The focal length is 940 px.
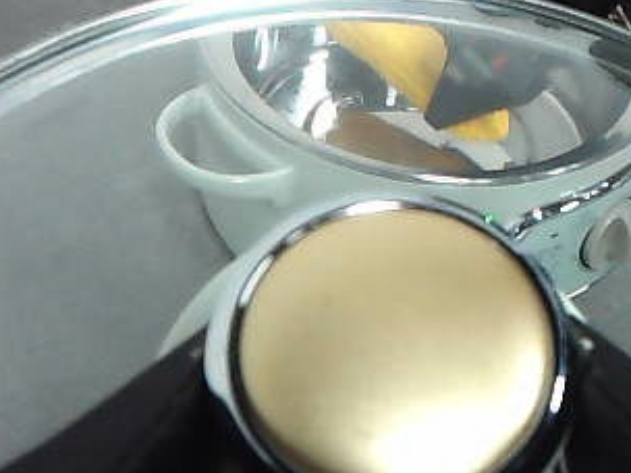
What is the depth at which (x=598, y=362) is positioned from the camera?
11.2 cm

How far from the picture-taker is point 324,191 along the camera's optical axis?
1.087 ft

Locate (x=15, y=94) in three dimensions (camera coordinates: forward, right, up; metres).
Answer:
(0.198, -0.061, 0.029)

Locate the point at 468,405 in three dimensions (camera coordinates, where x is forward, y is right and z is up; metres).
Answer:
(0.101, 0.016, -0.018)

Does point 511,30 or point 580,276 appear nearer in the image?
point 511,30

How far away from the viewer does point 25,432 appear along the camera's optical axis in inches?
17.95

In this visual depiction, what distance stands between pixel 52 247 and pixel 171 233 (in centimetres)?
5.6

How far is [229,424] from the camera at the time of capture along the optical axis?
10.4cm

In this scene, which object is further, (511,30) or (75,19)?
(75,19)

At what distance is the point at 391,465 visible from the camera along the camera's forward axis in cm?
9.8

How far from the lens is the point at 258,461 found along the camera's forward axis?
10.0 centimetres

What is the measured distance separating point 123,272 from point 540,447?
402 millimetres

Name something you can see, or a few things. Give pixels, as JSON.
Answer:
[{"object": "clear glass lid", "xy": [23, 241]}, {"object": "pot", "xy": [210, 148]}, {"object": "corn", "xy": [389, 42]}]

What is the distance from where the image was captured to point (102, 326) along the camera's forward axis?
1.562 feet

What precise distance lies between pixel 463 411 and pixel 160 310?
1.317 ft

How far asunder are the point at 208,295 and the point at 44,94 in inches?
2.99

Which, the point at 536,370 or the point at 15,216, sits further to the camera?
the point at 15,216

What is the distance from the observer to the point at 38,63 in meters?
0.199
